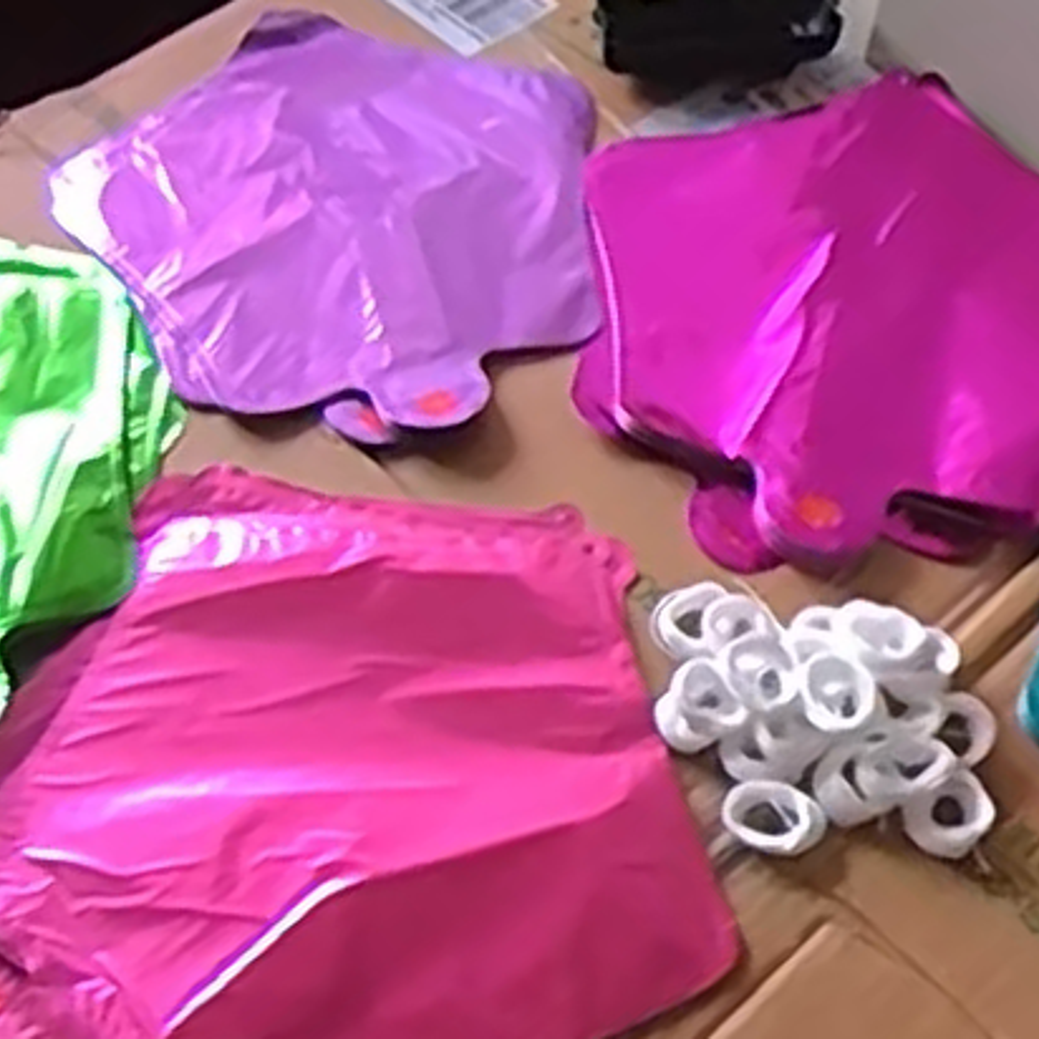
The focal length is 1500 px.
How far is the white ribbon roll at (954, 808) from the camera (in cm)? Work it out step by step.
Edge pixels: (913, 844), (990, 796)
Physical size ≈ 2.9 cm
Size in the image = √((990 − 913)² + (844 − 796)²) = 91 px
Depth = focal length × physical size ÷ size in the image = 1500 × 2.9 ÷ 91 = 47.8 cm
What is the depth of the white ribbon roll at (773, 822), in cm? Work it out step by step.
Edge pixels: (720, 818), (826, 818)
Physical size ≈ 3.4 cm
Size in the image = 826 − 720 = 106 px
Depth = focal length × physical size ÷ size in the image = 1500 × 3.4 ÷ 106 = 48.1 cm
